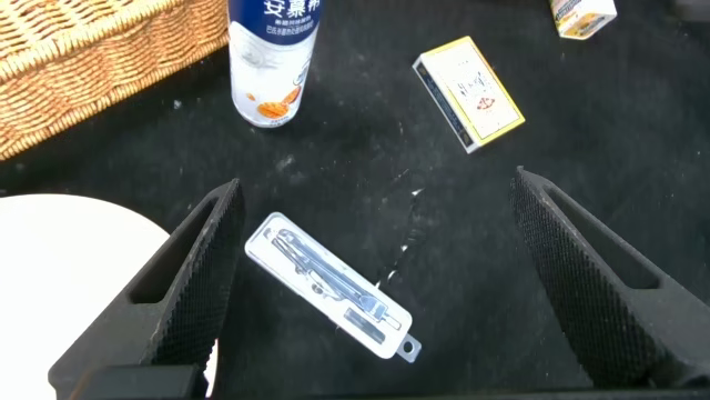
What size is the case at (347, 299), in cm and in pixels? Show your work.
True size ≈ 12.7 cm
Opposite edges: (257, 229), (404, 344)
Apparent size = √((404 - 257)² + (344 - 229)²) = 187 px
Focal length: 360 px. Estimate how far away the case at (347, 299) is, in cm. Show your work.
Depth = focal length × true size / apparent size = 360 × 12.7 / 187 = 24.4 cm
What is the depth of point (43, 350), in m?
0.200
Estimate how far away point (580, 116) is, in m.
0.370
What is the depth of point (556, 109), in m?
0.364
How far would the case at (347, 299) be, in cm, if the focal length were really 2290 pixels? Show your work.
Depth = focal length × true size / apparent size = 2290 × 12.7 / 187 = 155.5 cm
